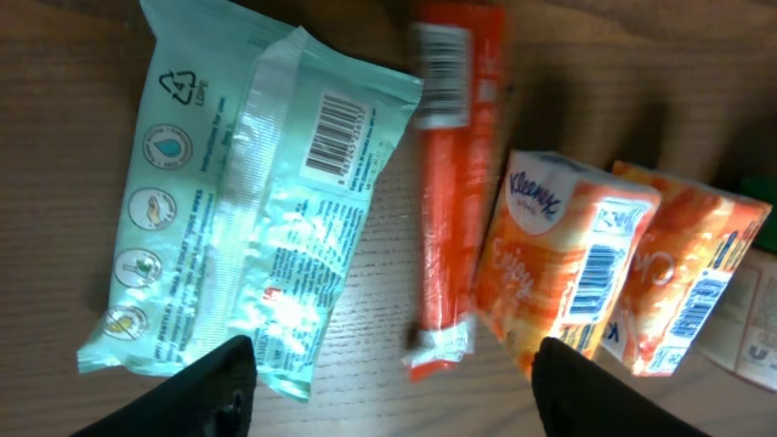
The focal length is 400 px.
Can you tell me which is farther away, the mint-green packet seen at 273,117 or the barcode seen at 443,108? The barcode, by depth.
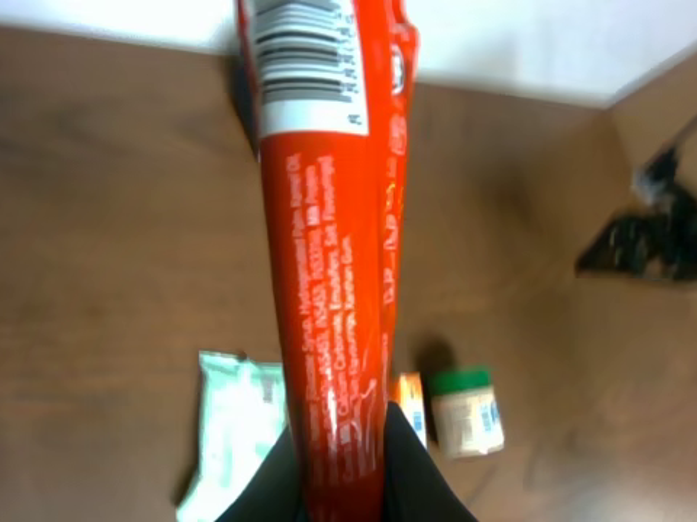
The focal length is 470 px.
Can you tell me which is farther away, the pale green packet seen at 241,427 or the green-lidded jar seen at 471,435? The green-lidded jar, by depth.
